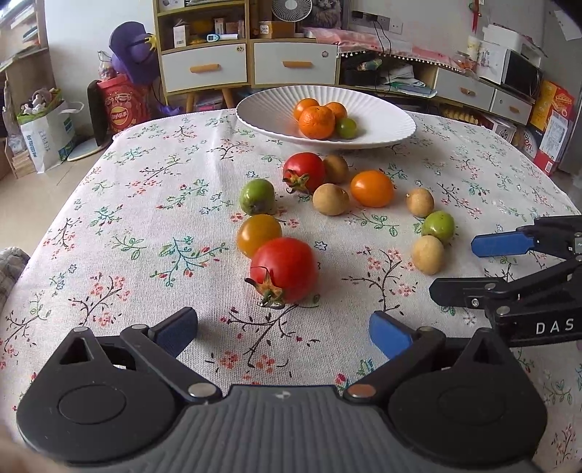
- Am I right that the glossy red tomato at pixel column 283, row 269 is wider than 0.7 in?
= Yes
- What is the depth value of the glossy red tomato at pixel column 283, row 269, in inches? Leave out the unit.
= 5.6
